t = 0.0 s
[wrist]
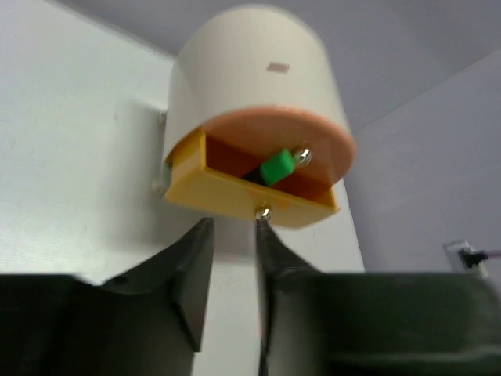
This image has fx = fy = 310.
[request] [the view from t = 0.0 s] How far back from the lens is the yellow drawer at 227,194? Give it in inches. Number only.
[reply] 13.4
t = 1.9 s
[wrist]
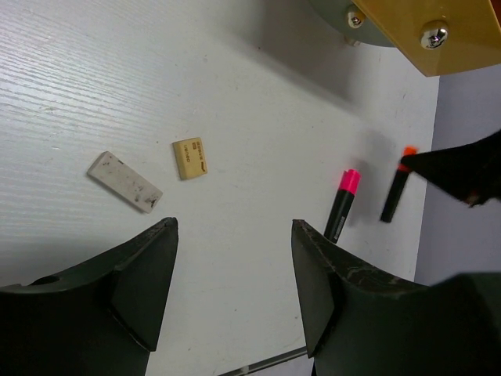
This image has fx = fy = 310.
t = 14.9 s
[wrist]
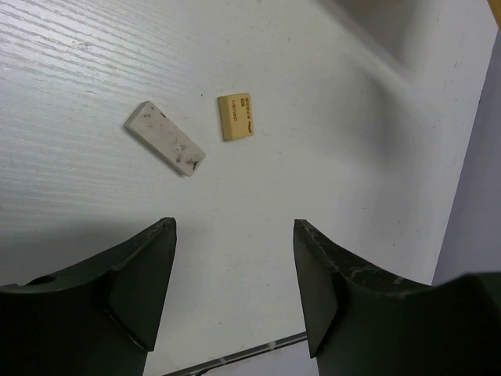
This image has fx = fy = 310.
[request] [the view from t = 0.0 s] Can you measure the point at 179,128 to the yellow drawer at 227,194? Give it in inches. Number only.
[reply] 3.5
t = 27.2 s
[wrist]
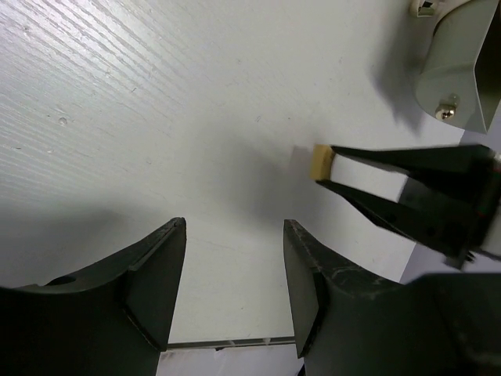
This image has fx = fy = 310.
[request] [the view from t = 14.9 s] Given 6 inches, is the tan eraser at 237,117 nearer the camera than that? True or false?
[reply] false
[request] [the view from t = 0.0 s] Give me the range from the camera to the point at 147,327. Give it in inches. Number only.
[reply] 2.1
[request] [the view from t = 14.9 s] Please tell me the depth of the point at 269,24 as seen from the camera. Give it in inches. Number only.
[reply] 9.6
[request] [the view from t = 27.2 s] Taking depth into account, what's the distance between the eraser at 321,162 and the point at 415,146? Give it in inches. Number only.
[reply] 13.5
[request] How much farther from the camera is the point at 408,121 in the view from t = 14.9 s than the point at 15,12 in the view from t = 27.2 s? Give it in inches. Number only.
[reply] 11.5
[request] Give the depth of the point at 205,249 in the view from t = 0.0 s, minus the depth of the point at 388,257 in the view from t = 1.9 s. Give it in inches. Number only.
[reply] -17.2
